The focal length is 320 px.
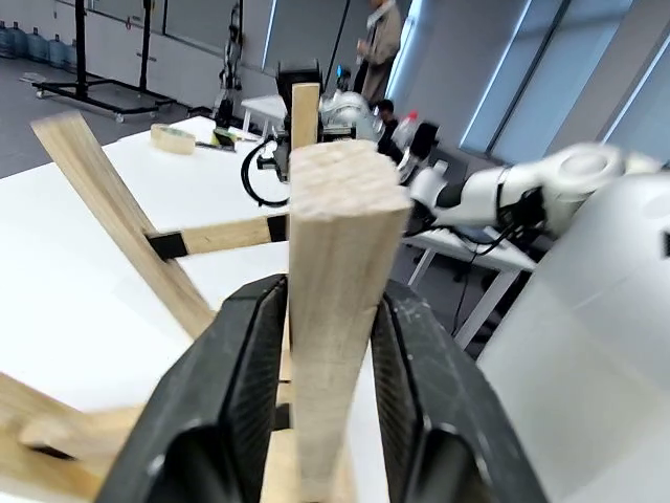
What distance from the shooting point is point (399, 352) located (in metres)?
0.065

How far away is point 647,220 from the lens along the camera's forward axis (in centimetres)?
24.7

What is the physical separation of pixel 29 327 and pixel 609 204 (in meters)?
0.569

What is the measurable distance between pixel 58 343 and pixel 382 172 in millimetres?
386

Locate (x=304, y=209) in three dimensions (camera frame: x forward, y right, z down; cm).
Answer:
(7.1, -0.7, -1.3)

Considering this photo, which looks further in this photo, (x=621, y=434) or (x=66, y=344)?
(x=66, y=344)

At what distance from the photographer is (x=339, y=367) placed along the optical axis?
0.329 ft

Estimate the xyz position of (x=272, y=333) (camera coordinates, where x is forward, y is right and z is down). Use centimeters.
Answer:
(8.2, -1.6, 1.7)

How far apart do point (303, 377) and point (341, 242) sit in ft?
0.179

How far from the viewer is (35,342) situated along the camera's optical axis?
1.012 feet

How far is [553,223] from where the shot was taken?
1.213 ft

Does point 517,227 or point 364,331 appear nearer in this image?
point 364,331

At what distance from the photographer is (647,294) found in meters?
0.228

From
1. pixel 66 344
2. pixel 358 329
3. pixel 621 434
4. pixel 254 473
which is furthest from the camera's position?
pixel 66 344

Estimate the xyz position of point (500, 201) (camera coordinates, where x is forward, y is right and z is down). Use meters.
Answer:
(0.393, 0.206, -0.082)

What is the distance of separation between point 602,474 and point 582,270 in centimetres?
16.0

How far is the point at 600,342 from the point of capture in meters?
0.252

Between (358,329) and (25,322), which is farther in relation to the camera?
(25,322)

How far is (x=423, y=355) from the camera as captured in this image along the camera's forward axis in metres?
0.062

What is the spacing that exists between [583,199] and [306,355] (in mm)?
367

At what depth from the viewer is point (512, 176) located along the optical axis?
384 millimetres

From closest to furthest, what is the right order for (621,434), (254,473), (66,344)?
(254,473), (621,434), (66,344)

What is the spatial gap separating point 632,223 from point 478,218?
0.563 feet
